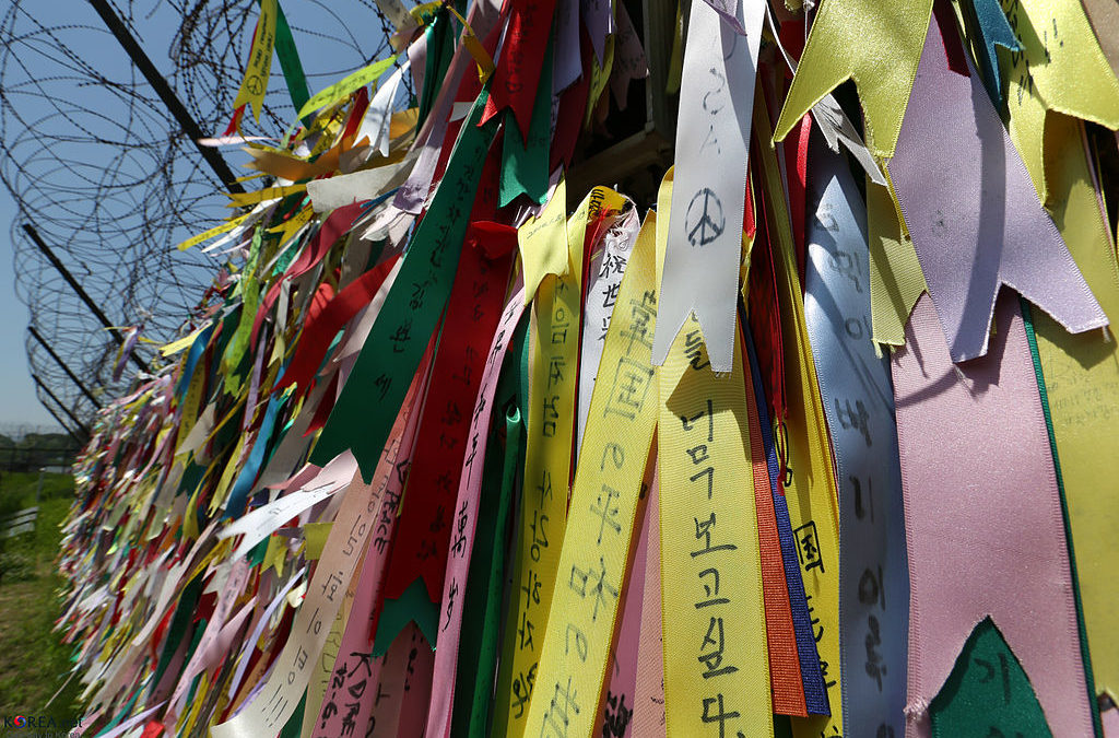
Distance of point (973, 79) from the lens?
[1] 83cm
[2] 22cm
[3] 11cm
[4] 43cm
[4] 43cm
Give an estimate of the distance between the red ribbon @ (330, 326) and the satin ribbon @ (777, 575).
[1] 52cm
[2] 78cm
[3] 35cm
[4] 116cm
[1] 52cm
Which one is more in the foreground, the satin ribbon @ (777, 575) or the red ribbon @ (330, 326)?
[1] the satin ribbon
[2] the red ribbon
[1] the satin ribbon
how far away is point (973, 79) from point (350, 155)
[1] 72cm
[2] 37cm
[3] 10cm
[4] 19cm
[1] 72cm
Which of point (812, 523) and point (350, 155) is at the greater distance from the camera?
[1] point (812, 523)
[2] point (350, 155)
[2] point (350, 155)
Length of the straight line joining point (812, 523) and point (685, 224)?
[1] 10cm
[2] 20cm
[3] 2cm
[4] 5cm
[2] 20cm
